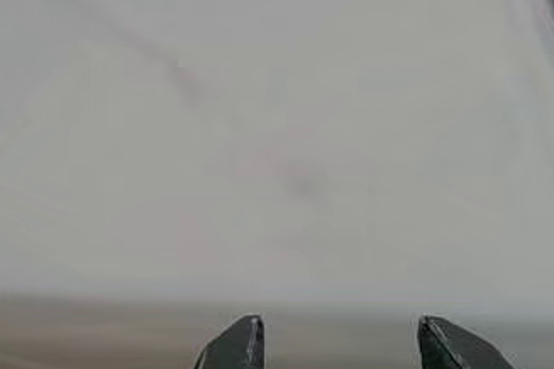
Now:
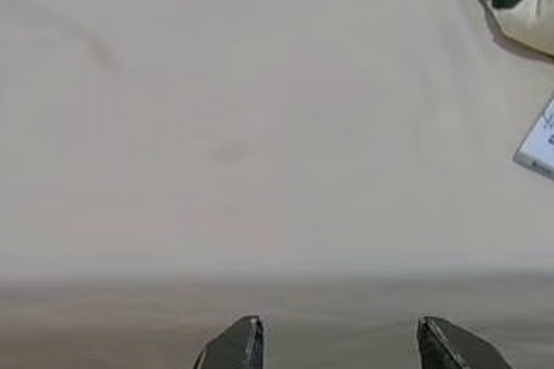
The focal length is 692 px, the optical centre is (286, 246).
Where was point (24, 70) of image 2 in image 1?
[110, 87]
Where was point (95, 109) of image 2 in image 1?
[179, 130]
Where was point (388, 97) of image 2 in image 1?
[471, 135]
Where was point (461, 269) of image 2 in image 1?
[543, 319]
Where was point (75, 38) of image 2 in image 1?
[160, 57]
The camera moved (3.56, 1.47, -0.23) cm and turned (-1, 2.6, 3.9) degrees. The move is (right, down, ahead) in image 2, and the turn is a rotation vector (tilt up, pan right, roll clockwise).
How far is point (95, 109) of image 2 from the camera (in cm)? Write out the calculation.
Same point in image 1: (179, 130)
Lens distortion: small
Corrected for the turn = (179, 130) rotated by (1, -2.6, -3.9) degrees = (138, 125)
Shift in x = 138 - 95 = 43 px
Pixels from centre = 138 - 286 = -148 px
Depth = (focal length * move right - pixels from centre * move ahead) / shift = (692 * 3.56 - (-148) * (-0.23)) / 43 = (2463.52 - 34.04) / 43 = 2429.48 / 43 = 56.5 cm
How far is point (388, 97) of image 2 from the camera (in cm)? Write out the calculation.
Same point in image 1: (471, 135)
Lens distortion: small
Corrected for the turn = (471, 135) rotated by (1, -2.6, -3.9) degrees = (430, 113)
Shift in x = 430 - 388 = 42 px
Pixels from centre = 430 - 286 = 144 px
Depth = (focal length * move right - pixels from centre * move ahead) / shift = (692 * 3.56 - 144 * (-0.23)) / 42 = (2463.52 - (-33.12)) / 42 = 2496.64 / 42 = 59.4 cm
